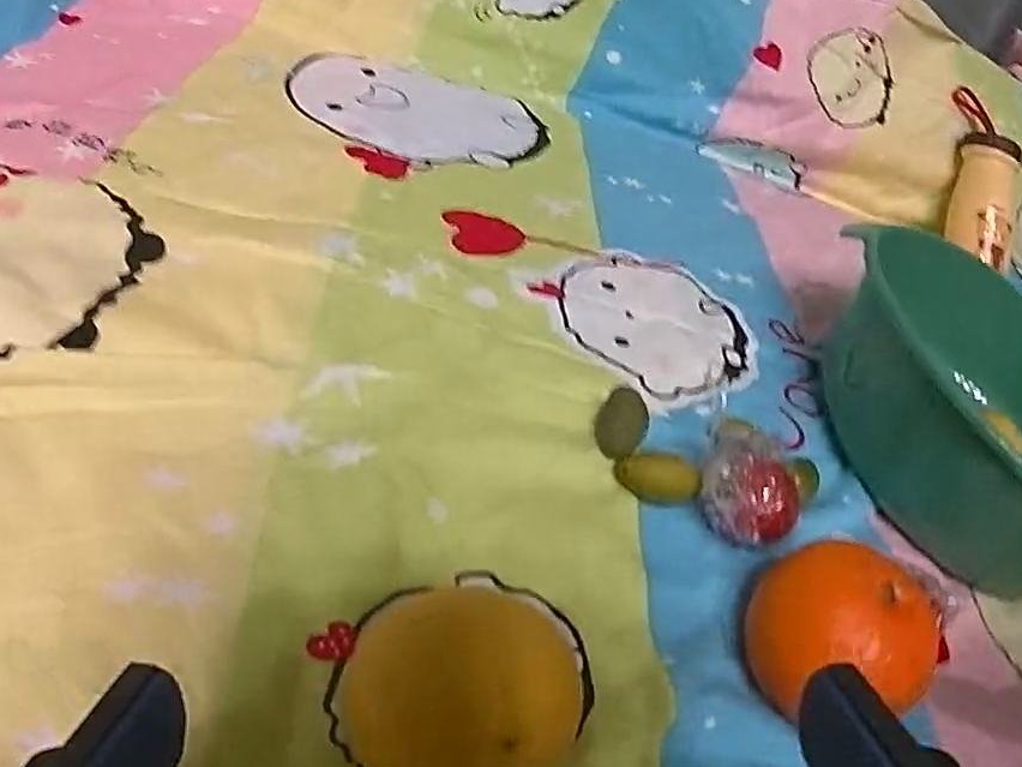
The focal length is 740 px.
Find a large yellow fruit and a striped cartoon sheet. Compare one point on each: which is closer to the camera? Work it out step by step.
Large yellow fruit: pixel (461, 696), depth ≈ 13.7 cm
Striped cartoon sheet: pixel (214, 306), depth ≈ 25.0 cm
Comparison: 13.7 < 25.0
Closer to the camera: large yellow fruit
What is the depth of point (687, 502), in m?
0.259
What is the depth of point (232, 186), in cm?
30.1
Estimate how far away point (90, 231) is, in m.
0.252
